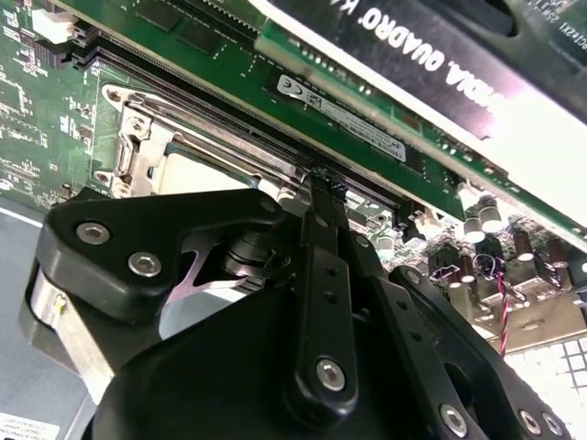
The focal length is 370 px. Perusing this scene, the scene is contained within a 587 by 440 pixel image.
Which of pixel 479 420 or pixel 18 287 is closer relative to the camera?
pixel 479 420

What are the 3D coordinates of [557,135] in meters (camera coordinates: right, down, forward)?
(0.036, -0.011, 0.049)

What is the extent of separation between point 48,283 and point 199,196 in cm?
4.2

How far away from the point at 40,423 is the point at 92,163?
128 mm

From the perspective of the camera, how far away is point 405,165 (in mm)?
117

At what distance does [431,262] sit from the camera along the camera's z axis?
0.602 feet

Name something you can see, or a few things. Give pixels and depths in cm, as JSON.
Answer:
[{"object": "graphics card", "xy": [431, 55], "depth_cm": 4.4}]

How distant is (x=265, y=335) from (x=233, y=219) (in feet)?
0.12

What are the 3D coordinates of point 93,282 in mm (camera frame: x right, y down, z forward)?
(-37, 12, 67)

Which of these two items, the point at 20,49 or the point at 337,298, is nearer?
the point at 337,298

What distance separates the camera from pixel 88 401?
0.19m

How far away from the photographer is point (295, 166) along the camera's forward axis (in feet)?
0.51

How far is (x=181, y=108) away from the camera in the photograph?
139mm

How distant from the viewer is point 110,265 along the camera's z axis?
2.67 inches

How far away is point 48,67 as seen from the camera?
139 millimetres

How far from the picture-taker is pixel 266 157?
153 mm

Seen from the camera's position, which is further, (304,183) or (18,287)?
(18,287)

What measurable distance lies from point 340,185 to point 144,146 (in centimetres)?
8.4
